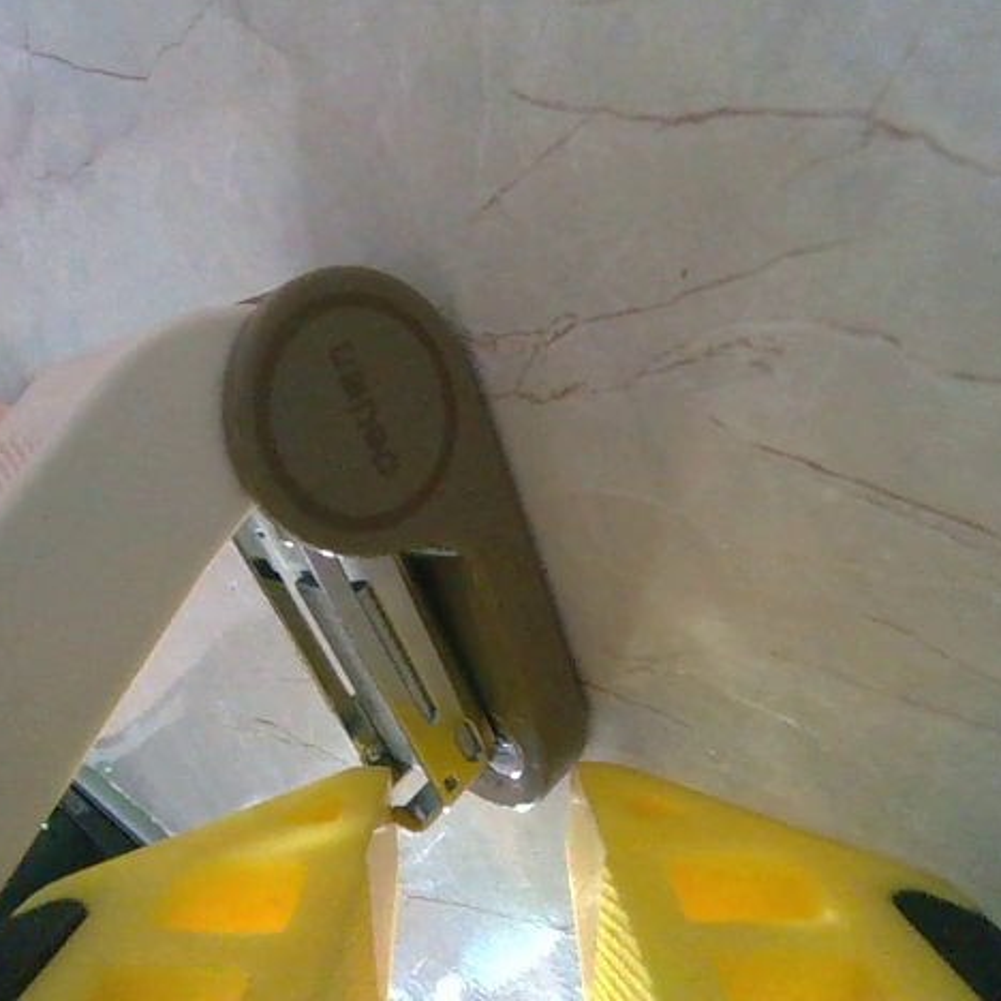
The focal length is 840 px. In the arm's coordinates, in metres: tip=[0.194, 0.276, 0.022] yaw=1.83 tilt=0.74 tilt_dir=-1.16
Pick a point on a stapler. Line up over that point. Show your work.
Stapler: pixel (394, 488)
Going straight down, the gripper lands at: (497, 793)
Gap right in the picture ≈ -0.010 m
Gap up in the picture ≈ 0.038 m
Picture right, in the arm's axes = (cos(yaw), sin(yaw)) = (cos(1.83), sin(1.83)) = (-0.256, 0.967)
Picture up, in the arm's axes = (-sin(yaw), cos(yaw)) = (-0.967, -0.256)
Move = gap right * picture right + gap up * picture up = -0.010 * (-0.256, 0.967) + 0.038 * (-0.967, -0.256) = (-0.034, -0.019) m
Target = tip + move = (0.194, 0.276) + (-0.034, -0.019) = (0.160, 0.257) m
Distance to move = sqrt((-0.034)^2 + (-0.019)^2) = 0.039 m
Lined up to begin with (within 0.02 m)? 0.039 >= 0.02, so no
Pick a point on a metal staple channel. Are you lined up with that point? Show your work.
Metal staple channel: pixel (356, 638)
Going straight down, the gripper lands at: (497, 793)
Gap right in the picture ≈ -0.014 m
Gap up in the picture ≈ 0.019 m
Picture right, in the arm's axes = (cos(yaw), sin(yaw)) = (cos(1.83), sin(1.83)) = (-0.256, 0.967)
Picture up, in the arm's axes = (-sin(yaw), cos(yaw)) = (-0.967, -0.256)
Move = gap right * picture right + gap up * picture up = -0.014 * (-0.256, 0.967) + 0.019 * (-0.967, -0.256) = (-0.015, -0.018) m
Target = tip + move = (0.194, 0.276) + (-0.015, -0.018) = (0.179, 0.258) m
Distance to move = sqrt((-0.015)^2 + (-0.018)^2) = 0.023 m
Lined up (within 0.02 m)? 0.023 >= 0.02, so no
